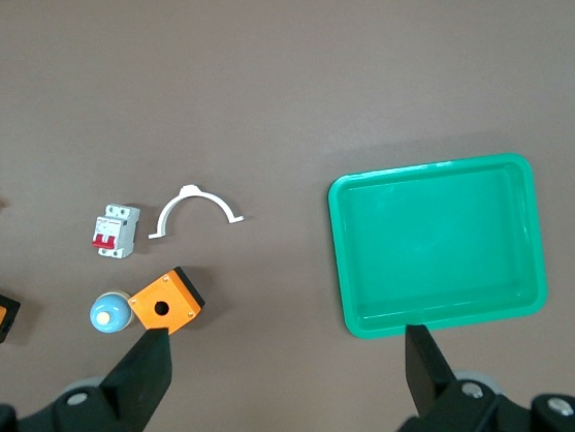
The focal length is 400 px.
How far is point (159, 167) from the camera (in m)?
0.646
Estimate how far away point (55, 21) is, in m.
0.641
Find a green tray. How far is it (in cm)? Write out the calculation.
Pixel: (439, 248)
Opposite edges: (337, 259), (539, 232)
Size in pixels = √((539 - 337)² + (259 - 232)²) = 204 px
Real size ≈ 33.1 cm
Depth = focal length × real size / size in pixels = 400 × 33.1 / 204 = 64.9 cm
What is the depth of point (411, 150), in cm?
65.8
